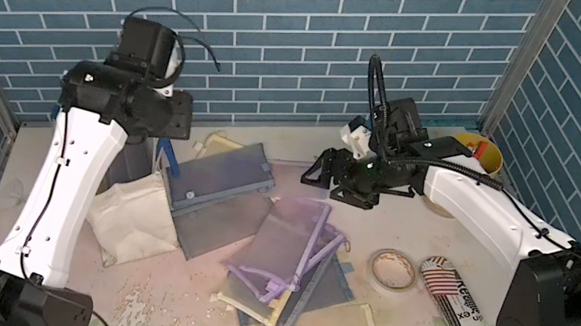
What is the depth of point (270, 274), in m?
0.939
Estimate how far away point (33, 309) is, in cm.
46.4
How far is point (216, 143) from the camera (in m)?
1.186
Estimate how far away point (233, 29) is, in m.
1.064
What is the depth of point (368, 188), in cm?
79.0
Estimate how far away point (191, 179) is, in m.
1.142
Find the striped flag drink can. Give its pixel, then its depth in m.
(446, 286), 0.927 m
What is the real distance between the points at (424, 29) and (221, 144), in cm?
51.1
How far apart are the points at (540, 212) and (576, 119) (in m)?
0.223
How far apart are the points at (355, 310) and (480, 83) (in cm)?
64.1
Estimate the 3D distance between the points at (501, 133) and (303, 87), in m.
0.509
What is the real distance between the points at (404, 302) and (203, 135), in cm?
57.4
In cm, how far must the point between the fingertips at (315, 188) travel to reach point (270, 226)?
16.8
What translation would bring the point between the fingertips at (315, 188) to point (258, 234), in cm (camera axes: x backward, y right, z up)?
-10.5, -9.7, -9.8
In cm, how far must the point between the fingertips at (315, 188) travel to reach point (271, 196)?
19.7
